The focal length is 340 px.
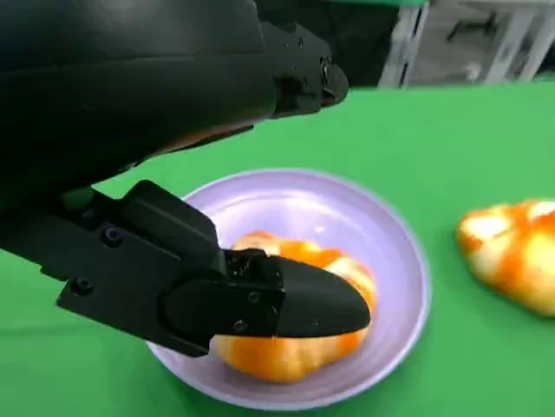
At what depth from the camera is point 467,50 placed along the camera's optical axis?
2.393 m

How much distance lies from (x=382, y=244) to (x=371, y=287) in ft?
0.170

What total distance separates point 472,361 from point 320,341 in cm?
10.3

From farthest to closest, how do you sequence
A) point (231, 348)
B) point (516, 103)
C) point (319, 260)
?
point (516, 103) → point (319, 260) → point (231, 348)

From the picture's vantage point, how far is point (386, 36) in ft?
2.656

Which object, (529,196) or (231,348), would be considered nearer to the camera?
(231,348)

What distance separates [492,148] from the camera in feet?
1.293

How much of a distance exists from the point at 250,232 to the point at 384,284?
0.357ft

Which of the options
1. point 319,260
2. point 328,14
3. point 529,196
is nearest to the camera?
point 319,260

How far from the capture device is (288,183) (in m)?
0.304

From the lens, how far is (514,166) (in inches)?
14.49

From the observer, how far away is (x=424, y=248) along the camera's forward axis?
27.9cm

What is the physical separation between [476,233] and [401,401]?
14.2cm

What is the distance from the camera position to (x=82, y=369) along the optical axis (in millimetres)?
201

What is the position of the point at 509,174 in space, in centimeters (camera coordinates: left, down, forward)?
(-24.0, -3.8, 35.7)

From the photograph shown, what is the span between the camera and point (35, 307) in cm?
23.1

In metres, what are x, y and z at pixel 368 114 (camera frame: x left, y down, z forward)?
(-0.113, -0.126, 0.449)

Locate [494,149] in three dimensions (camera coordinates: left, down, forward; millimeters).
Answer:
(-246, -69, 391)

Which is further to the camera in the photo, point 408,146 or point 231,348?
point 408,146

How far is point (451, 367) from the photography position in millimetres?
208

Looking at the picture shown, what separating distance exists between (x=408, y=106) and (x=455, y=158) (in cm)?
12.8

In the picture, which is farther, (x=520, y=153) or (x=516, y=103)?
(x=516, y=103)
